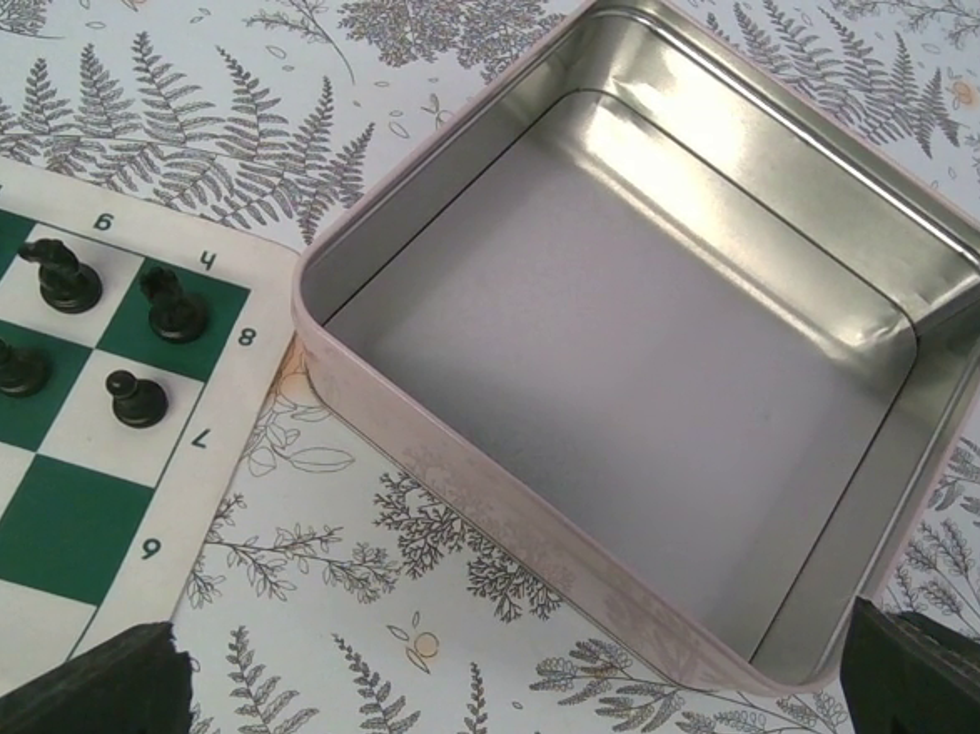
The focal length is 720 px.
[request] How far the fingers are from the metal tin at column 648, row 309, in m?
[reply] 0.201m
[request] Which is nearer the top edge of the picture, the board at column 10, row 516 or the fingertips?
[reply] the board at column 10, row 516
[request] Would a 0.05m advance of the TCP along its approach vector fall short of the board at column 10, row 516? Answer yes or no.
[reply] yes
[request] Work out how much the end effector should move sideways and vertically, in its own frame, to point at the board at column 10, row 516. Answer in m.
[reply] 0.154m left and 0.047m down
